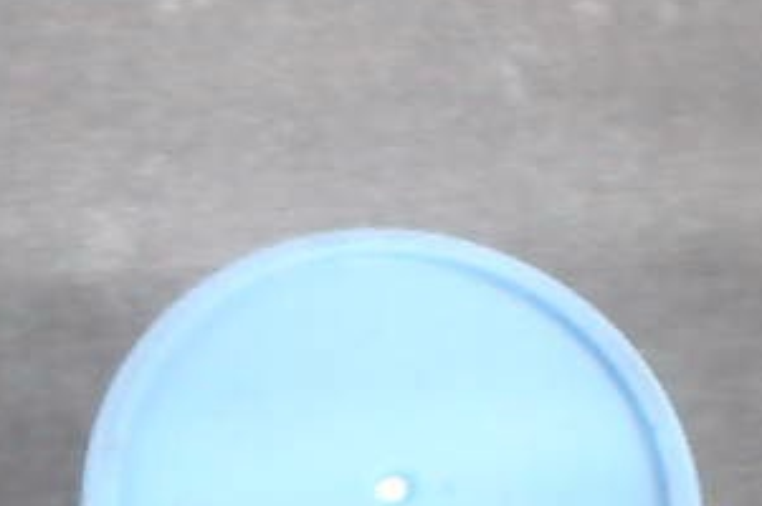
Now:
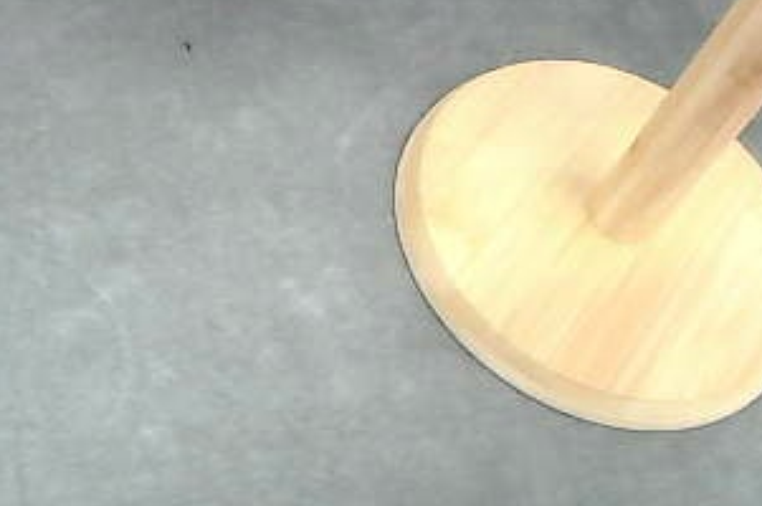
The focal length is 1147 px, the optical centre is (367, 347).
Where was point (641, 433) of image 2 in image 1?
out of view
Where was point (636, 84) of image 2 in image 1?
out of view
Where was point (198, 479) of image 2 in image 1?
out of view
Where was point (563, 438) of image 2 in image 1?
out of view
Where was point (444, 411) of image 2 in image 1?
out of view
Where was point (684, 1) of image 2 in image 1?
out of view
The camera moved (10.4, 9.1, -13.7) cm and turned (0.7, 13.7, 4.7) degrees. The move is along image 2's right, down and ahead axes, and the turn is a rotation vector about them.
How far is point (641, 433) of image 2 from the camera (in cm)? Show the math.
In image 1: out of view, so can't triangulate
Depth ≈ 38.0 cm
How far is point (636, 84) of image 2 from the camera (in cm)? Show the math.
In image 1: out of view, so can't triangulate
Depth ≈ 44.5 cm
